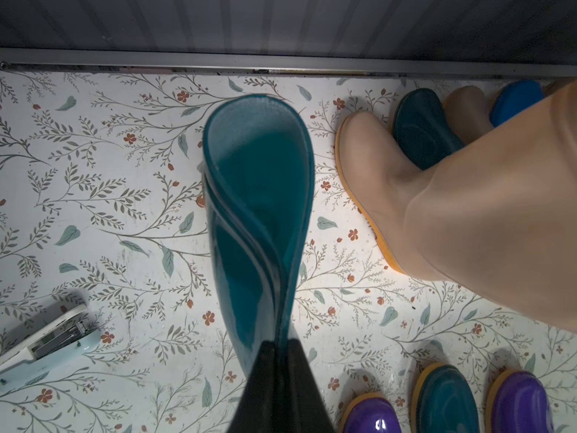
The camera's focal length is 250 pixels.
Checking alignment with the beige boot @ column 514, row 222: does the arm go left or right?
Right
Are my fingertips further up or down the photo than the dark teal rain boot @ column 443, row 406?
Up
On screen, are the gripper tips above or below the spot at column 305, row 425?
Above
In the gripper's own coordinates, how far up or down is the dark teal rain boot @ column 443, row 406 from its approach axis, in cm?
Down by 27.5 cm
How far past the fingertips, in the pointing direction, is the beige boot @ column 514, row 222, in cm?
9.6 cm
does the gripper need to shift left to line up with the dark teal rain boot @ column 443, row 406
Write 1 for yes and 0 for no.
0
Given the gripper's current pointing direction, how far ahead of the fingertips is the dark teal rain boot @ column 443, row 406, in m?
0.120 m
